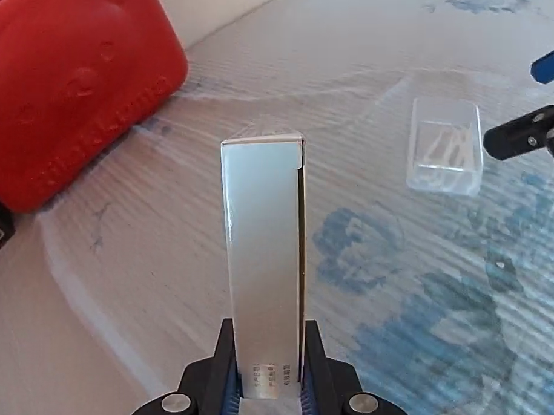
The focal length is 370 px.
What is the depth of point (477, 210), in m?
0.248
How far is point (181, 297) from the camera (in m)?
0.274
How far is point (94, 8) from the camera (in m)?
0.300
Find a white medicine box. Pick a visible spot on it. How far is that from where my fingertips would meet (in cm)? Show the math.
Where the fingertips would meet: at (270, 331), depth ≈ 13.1 cm
White medicine box: at (264, 245), depth ≈ 8.2 cm
Forward = object depth - fingertip depth = 8.2 - 13.1 = -4.9 cm
Right of the fingertips ≈ -0.1 cm
Down from the fingertips ≈ -3.2 cm
Total distance = √(forward² + right² + down²) = √((-4.9)² + (-0.1)² + (-3.2)²) = 5.9 cm
